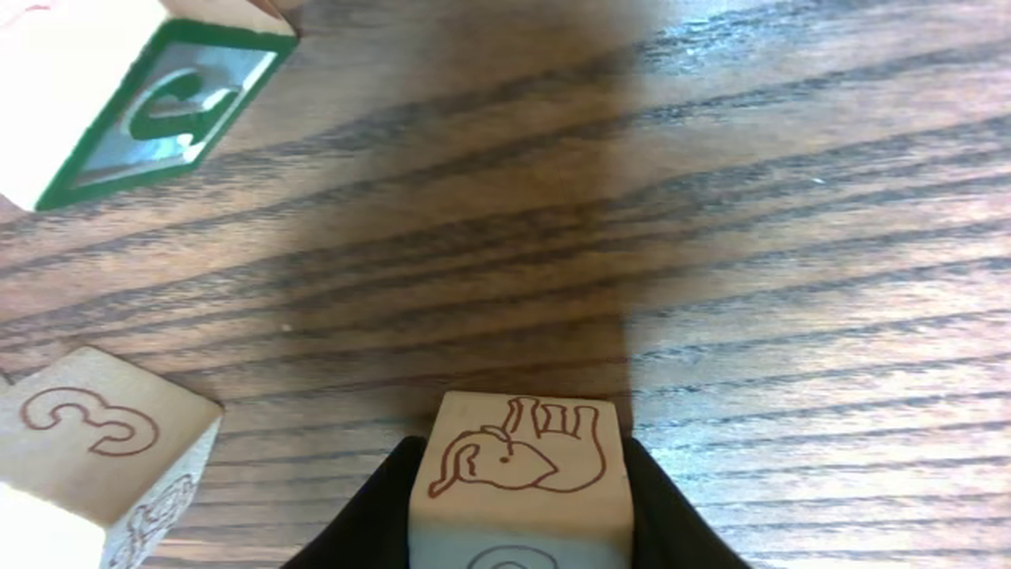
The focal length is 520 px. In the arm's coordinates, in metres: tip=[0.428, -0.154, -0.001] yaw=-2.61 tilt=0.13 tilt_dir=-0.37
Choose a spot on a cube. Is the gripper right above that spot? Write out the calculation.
Cube: at (522, 495)
Going straight down, the gripper lands at: (503, 451)
Gap right in the picture ≈ 0.004 m
Gap up in the picture ≈ 0.011 m, after correcting for the viewing angle (in raw pixels, the point is below the landing spot)
Picture right, in the arm's axes = (cos(yaw), sin(yaw)) = (cos(-2.61), sin(-2.61)) = (-0.862, -0.507)
Picture up, in the arm's axes = (-sin(yaw), cos(yaw)) = (0.507, -0.862)
Move = gap right · picture right + gap up · picture up = 0.004 · (-0.862, -0.507) + 0.011 · (0.507, -0.862) = (0.002, -0.012) m
Goal = tip + move = (0.428, -0.154) + (0.002, -0.012) = (0.430, -0.166) m
Distance to move = √(0.002² + (-0.012)²) = 0.012 m
Lined up (within 0.02 m)? 0.012 < 0.02, so yes
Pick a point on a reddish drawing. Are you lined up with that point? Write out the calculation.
Reddish drawing: at (525, 452)
Going straight down, the gripper lands at: (503, 451)
Gap right in the picture ≈ 0.005 m
Gap up in the picture ≈ 0.012 m
Picture right, in the arm's axes = (cos(yaw), sin(yaw)) = (cos(-2.61), sin(-2.61)) = (-0.862, -0.507)
Picture up, in the arm's axes = (-sin(yaw), cos(yaw)) = (0.507, -0.862)
Move = gap right · picture right + gap up · picture up = 0.005 · (-0.862, -0.507) + 0.012 · (0.507, -0.862) = (0.002, -0.013) m
Goal = tip + move = (0.428, -0.154) + (0.002, -0.013) = (0.430, -0.167) m
Distance to move = √(0.002² + (-0.013)²) = 0.013 m
Lined up (within 0.02 m)? 0.013 < 0.02, so yes
